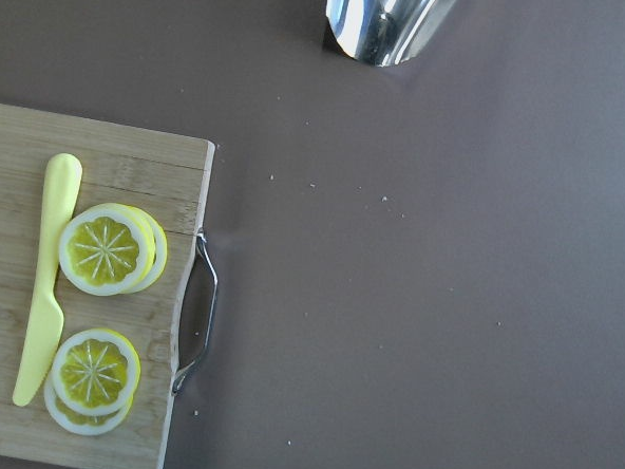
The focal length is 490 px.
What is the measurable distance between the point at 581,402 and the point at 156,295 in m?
0.312

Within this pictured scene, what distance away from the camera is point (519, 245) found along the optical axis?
1.134ft

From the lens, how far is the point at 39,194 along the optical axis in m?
0.328

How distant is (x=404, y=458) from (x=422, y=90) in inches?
10.41

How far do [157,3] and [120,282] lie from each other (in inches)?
7.58

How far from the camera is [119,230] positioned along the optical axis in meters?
0.317

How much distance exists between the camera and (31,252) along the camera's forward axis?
331 millimetres

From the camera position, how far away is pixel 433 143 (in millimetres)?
342

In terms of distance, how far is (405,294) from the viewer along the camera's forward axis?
0.348m

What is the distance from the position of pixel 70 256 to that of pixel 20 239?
4.3 centimetres

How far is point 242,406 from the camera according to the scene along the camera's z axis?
0.354 m

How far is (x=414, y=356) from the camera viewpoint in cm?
35.1

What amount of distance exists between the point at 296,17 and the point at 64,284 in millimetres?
240

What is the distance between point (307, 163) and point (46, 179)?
0.563ft

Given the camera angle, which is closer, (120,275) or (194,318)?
(120,275)

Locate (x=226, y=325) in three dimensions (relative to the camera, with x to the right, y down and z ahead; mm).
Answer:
(-61, 65, 350)

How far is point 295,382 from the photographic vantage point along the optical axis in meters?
0.353

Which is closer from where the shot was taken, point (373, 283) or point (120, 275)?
point (120, 275)

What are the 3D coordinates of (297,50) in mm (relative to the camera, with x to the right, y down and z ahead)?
(-11, -128, 338)

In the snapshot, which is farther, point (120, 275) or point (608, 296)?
point (608, 296)

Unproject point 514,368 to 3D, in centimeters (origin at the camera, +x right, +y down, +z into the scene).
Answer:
(14.6, 9.6, 35.1)
